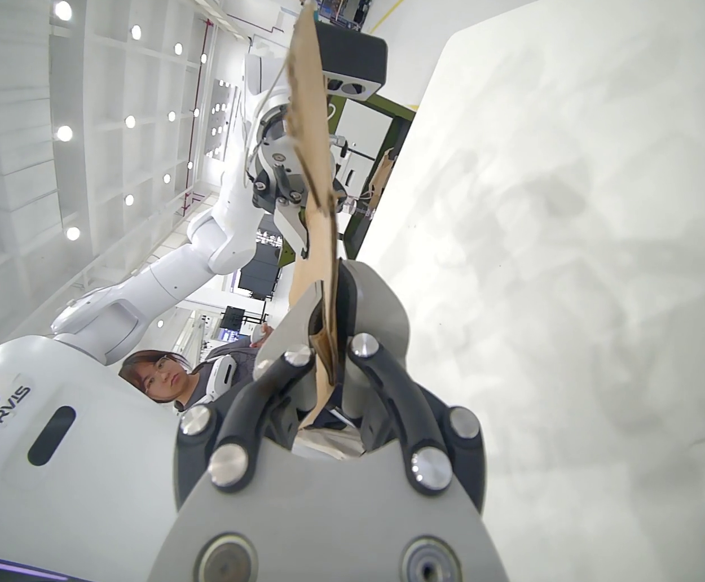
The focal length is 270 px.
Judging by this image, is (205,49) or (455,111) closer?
(455,111)

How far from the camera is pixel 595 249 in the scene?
8.24 inches

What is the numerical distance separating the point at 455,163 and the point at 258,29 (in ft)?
24.062

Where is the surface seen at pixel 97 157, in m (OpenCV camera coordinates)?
(-4.195, -2.175, 3.818)

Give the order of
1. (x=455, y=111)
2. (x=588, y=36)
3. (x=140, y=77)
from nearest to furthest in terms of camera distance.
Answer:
(x=588, y=36), (x=455, y=111), (x=140, y=77)

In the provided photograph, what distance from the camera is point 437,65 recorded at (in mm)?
503

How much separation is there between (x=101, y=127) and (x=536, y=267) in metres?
6.006

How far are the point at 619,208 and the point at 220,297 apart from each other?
583.5 cm

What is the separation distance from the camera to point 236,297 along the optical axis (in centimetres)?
532.6

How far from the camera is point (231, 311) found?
484.9 centimetres

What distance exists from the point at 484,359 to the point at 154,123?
713.2 centimetres

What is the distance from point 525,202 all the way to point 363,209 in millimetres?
1003

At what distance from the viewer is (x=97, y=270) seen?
176.89 inches

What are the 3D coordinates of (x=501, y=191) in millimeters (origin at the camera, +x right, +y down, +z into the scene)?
(178, -120, 313)

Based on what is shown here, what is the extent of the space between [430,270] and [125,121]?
6309 mm

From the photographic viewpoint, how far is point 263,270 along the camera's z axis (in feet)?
14.777

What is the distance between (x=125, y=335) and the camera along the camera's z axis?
18.83 inches

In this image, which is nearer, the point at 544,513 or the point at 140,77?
the point at 544,513

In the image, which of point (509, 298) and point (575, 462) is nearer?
point (575, 462)

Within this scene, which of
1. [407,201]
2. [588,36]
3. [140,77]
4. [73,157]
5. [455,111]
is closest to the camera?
[588,36]

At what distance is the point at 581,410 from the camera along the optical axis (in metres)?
0.200

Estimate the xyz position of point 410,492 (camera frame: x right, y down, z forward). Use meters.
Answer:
(0.012, 0.042, 0.056)

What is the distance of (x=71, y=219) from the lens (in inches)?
146.44
